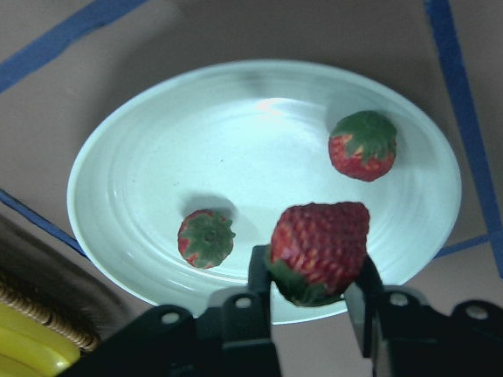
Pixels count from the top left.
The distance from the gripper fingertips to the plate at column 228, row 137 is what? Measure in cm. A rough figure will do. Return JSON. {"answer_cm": 7}
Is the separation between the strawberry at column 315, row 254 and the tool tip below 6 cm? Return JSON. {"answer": true}
